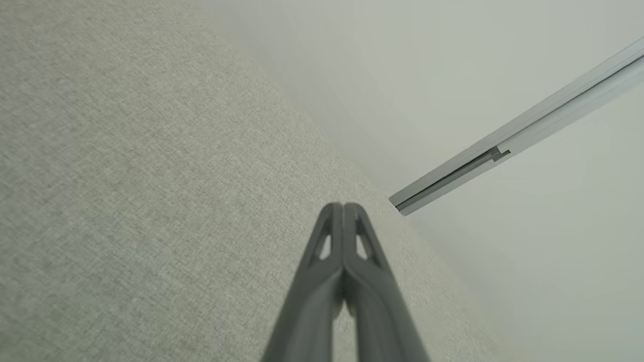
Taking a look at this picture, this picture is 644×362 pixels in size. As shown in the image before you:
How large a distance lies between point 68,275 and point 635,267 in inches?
40.32

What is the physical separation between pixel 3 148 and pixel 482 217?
0.795 metres

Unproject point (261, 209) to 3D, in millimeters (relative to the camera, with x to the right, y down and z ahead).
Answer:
(-42, 21, 254)

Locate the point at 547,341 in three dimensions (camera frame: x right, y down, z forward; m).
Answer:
(0.620, 0.443, 0.887)

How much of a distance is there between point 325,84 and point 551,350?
0.942 m

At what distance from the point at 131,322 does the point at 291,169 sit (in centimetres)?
18.6

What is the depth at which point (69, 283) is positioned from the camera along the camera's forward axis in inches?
5.83

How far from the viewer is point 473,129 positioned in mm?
677

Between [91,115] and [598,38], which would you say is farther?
[598,38]

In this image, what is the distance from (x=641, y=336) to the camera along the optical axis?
2.651 feet

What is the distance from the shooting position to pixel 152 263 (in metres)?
0.177

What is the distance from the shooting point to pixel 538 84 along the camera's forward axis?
2.005 feet

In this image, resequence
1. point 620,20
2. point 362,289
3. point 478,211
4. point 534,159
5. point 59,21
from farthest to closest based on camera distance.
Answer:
1. point 478,211
2. point 534,159
3. point 620,20
4. point 59,21
5. point 362,289

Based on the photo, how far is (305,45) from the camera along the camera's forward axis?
2.246ft

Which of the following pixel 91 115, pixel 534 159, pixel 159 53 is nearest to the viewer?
pixel 91 115

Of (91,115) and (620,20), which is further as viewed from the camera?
(620,20)

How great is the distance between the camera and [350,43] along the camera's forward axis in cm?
66.2

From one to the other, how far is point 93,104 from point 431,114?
598 mm

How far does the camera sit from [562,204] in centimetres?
70.4

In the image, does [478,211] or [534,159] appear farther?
[478,211]

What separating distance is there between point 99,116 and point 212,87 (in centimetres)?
11.3

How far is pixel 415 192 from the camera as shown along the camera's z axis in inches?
30.61

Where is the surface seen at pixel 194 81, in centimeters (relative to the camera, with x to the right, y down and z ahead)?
(-10.1, -7.9, 28.9)
